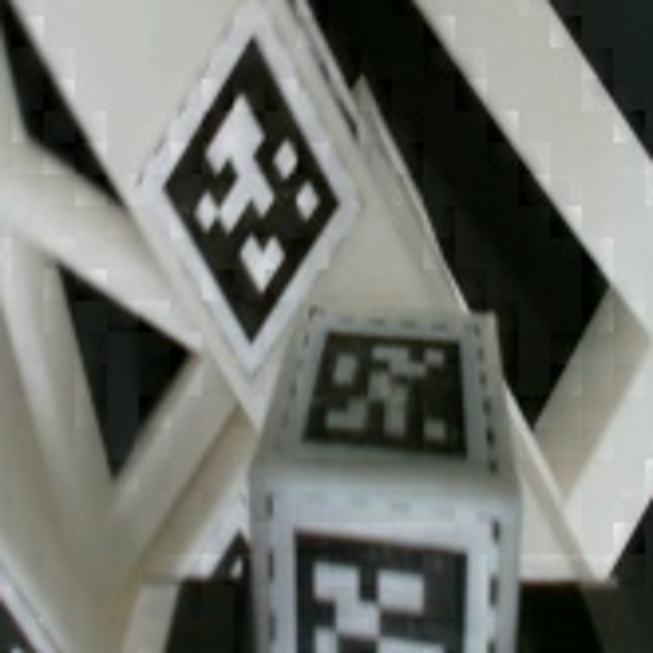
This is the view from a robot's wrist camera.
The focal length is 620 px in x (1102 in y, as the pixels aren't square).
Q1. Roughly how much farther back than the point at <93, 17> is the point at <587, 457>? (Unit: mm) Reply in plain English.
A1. by 74 mm

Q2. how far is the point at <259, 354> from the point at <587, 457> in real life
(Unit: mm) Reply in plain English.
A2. The distance is about 113 mm.

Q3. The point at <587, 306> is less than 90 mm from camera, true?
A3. no

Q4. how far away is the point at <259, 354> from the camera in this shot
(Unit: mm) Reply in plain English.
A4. 118 mm from the camera.

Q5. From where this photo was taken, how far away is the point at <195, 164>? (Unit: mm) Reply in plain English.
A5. Depth: 114 mm.

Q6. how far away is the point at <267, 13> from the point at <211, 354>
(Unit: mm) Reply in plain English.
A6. Roughly 41 mm.

